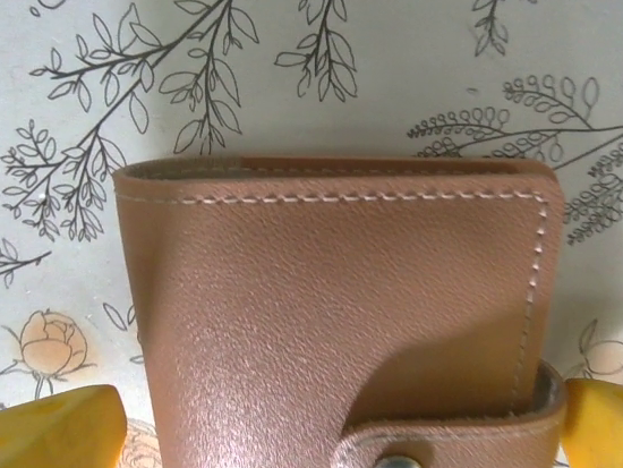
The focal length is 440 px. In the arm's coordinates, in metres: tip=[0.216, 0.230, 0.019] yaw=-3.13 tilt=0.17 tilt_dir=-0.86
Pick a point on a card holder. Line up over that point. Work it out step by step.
Card holder: pixel (333, 328)
Where the gripper would land: (341, 406)
Error right in the image ≈ -0.001 m
Error up in the image ≈ 0.027 m
Image right, in the arm's axes = (cos(yaw), sin(yaw)) = (cos(-3.13), sin(-3.13)) = (-1.000, -0.012)
Image up, in the arm's axes = (-sin(yaw), cos(yaw)) = (0.012, -1.000)
Move = error right · image right + error up · image up = -0.001 · (-1.000, -0.012) + 0.027 · (0.012, -1.000) = (0.001, -0.027) m
New position = tip + move = (0.216, 0.230) + (0.001, -0.027) = (0.217, 0.203) m
Length of the move = √(0.001² + (-0.027)²) = 0.027 m
Lined up to begin with (within 0.02 m)? 0.027 ≥ 0.02, so no
